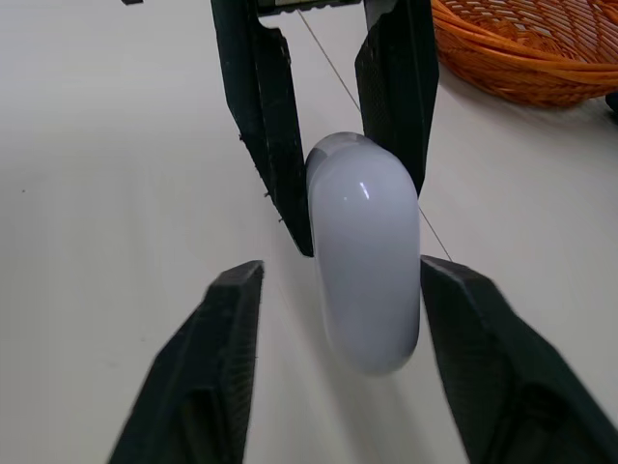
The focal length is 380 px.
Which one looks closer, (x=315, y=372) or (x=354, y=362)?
(x=354, y=362)

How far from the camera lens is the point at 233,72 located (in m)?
0.091

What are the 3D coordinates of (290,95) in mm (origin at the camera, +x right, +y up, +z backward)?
(-5, 33, -91)

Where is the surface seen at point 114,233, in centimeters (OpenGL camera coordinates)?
(-12.8, -0.1, -24.2)

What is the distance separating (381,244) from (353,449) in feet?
0.510

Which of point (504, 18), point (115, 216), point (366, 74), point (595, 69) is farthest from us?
point (504, 18)

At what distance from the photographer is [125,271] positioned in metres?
0.228

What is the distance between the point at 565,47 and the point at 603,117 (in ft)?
0.372

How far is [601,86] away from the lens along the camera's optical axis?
362 millimetres

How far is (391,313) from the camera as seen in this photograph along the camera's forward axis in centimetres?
8.4

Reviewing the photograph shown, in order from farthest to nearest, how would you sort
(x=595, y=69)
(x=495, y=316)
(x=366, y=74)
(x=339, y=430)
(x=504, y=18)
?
(x=504, y=18)
(x=595, y=69)
(x=339, y=430)
(x=366, y=74)
(x=495, y=316)

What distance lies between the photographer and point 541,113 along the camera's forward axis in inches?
16.53

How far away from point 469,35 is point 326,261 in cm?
37.2

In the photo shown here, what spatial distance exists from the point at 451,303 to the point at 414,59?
0.205 feet

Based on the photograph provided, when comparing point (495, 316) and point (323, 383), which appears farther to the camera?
point (323, 383)

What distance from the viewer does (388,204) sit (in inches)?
3.15

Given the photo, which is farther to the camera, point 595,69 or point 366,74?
point 595,69

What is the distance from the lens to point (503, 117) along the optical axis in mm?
402

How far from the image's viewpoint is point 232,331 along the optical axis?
0.223 feet

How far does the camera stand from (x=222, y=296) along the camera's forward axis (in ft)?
0.249

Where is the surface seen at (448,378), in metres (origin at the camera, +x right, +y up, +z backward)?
(0.029, -0.031, -0.078)

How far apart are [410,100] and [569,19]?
55.3 cm

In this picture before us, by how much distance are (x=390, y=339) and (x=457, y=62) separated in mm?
419
